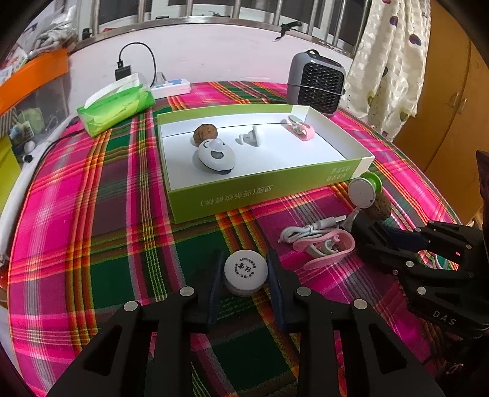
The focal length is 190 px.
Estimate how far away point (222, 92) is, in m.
0.383
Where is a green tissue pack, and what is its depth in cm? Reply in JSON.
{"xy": [116, 105], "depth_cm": 23.3}
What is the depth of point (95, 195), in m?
0.150
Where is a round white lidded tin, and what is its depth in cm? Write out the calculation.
Location: (246, 270)
Edge pixels: (244, 249), (247, 296)
Size in the image = sqrt((247 - 244)^2 + (296 - 249)^2) = 47 px
Real size ≈ 2.9 cm
Depth = focal length * real size / size in the image = 190 * 2.9 / 47 = 11.7 cm
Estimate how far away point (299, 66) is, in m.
0.257
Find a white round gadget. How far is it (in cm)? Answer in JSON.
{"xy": [216, 156], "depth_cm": 17.2}
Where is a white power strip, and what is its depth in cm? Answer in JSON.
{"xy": [171, 87], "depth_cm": 33.5}
